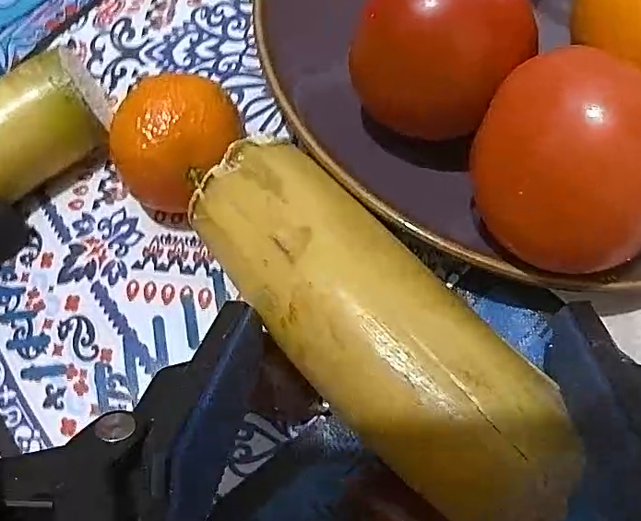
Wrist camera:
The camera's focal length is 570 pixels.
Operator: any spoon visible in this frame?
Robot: No, there's no spoon in view.
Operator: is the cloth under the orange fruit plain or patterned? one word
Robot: Patterned
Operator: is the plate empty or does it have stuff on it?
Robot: It has stuff on it, including red tomatoes.
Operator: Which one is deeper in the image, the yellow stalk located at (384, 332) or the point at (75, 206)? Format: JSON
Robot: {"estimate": "point at (75, 206)"}
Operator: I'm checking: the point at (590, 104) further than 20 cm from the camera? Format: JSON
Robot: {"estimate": false}
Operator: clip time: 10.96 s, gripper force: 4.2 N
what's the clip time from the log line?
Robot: 10.96 s
